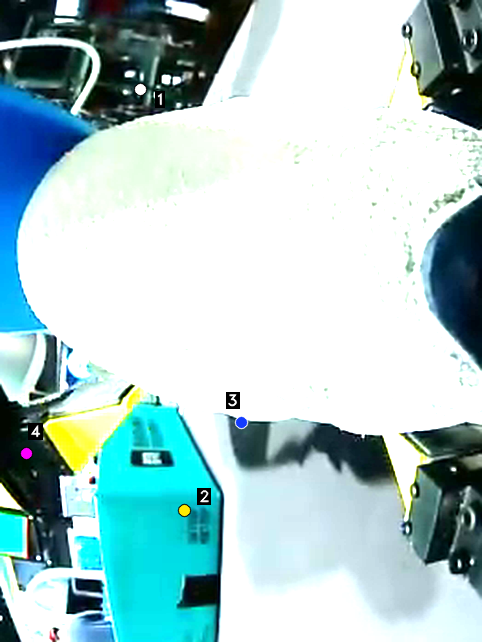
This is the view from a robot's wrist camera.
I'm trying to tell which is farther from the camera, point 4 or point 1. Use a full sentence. Between point 4 and point 1, the one lying at greater depth is point 1.
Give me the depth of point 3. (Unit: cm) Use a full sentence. Point 3 is at a depth of 36 cm.
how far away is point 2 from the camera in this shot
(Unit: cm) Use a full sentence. Seen from the camera, point 2 lies at a depth of 40 cm.
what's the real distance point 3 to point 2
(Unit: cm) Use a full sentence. Going straight from point 3 to point 2 covers 14 cm.
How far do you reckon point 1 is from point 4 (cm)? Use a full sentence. Measured point to point, point 1 and point 4 are 277 cm apart.
